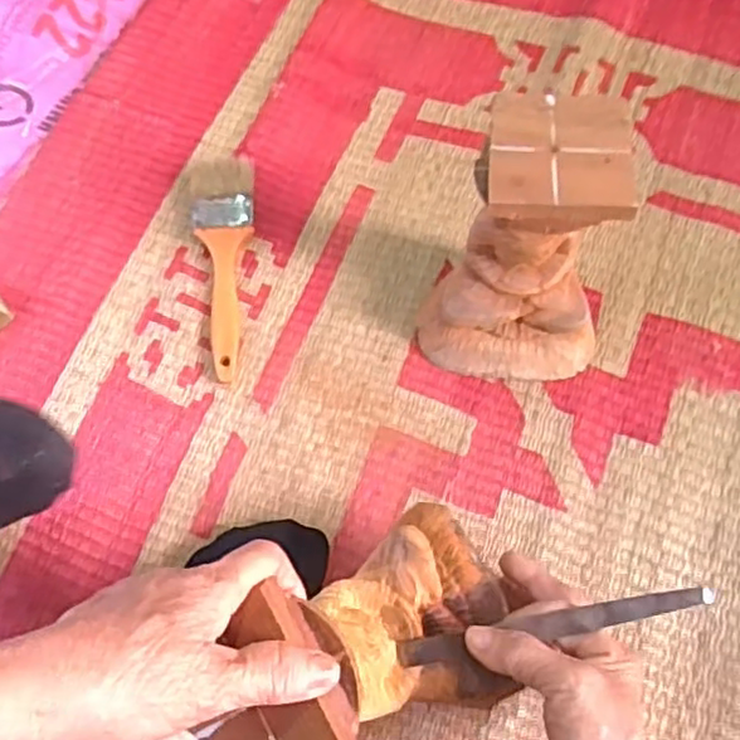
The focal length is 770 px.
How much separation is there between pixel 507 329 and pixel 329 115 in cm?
24.4

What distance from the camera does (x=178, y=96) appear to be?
63.8 centimetres

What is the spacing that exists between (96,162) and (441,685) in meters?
0.47

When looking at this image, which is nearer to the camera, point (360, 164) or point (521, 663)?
point (521, 663)

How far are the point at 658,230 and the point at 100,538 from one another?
0.46 meters

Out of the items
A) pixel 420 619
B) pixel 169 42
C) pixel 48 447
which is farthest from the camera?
pixel 169 42

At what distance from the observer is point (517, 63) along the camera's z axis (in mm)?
653

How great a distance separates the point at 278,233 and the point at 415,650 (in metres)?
0.33

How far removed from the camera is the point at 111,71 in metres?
0.65

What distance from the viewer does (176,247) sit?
1.945ft

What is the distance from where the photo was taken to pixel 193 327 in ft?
1.86

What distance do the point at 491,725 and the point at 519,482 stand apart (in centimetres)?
15.3

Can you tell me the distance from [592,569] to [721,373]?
16.8 centimetres

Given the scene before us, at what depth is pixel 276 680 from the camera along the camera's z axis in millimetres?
301

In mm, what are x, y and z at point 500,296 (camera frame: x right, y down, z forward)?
(87, -49, 517)

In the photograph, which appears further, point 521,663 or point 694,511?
point 694,511

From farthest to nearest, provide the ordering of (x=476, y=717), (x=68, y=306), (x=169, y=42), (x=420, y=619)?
(x=169, y=42), (x=68, y=306), (x=476, y=717), (x=420, y=619)

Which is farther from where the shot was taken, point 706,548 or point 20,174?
point 20,174

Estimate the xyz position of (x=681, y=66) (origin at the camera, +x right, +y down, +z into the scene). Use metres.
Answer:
(0.258, -0.251, 0.637)

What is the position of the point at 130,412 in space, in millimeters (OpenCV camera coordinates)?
(-171, 30, 550)

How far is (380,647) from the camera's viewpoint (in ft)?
1.34

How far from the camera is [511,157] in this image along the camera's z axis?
415 mm

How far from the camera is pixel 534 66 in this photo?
25.51 inches
